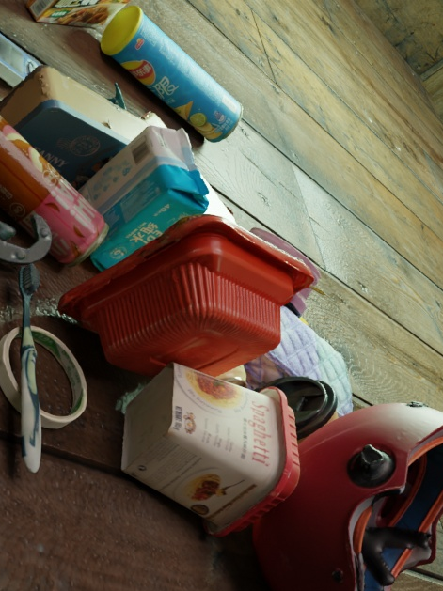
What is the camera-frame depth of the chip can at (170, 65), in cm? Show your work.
Edges: (109, 20), (229, 134)
Physical size across the line of sight ≈ 22.2 cm
Size in pixels = √((229 - 109)² + (134 - 20)²) = 166 px
Focal length ≈ 860 px
Distance = focal length × physical size / size in pixels = 860 × 22.2 / 166 = 115.0 cm
